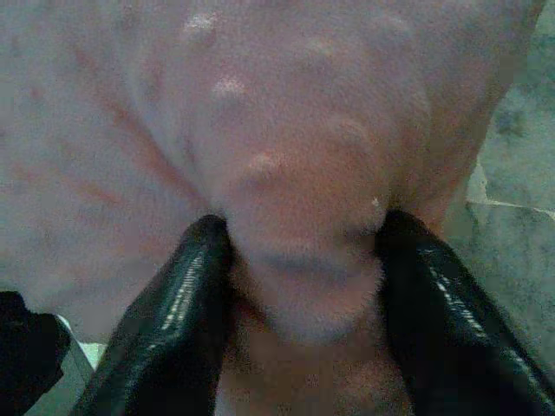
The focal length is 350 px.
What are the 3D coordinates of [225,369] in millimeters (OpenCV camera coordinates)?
(-13, 39, 84)

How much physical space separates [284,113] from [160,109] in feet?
0.12

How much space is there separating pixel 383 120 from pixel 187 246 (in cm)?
4.8

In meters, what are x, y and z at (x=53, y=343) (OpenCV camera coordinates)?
(-0.174, 0.105, 0.273)

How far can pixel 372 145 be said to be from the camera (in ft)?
0.24

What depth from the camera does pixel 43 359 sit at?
266 mm

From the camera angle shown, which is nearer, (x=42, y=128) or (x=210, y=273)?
(x=210, y=273)

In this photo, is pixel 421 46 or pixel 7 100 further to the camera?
pixel 7 100

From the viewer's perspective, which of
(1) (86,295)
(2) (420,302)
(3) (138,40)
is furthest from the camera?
(1) (86,295)

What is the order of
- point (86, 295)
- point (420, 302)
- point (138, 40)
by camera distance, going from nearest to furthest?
point (420, 302), point (138, 40), point (86, 295)

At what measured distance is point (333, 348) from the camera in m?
0.08

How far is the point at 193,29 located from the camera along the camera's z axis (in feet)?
0.26

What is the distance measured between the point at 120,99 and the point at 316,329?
0.08 meters

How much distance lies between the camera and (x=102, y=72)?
0.10 meters

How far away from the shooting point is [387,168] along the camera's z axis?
7.5cm

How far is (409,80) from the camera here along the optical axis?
0.07 metres

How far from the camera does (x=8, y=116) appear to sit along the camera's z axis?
12.2 cm

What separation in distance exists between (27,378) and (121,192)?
9.48 inches

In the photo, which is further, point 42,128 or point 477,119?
point 42,128

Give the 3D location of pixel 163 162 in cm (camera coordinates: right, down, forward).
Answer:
(-3.2, -1.3, 10.0)

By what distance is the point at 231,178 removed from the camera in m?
0.07

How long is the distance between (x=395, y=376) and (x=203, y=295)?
47 millimetres

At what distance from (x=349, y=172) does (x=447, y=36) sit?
3.8cm
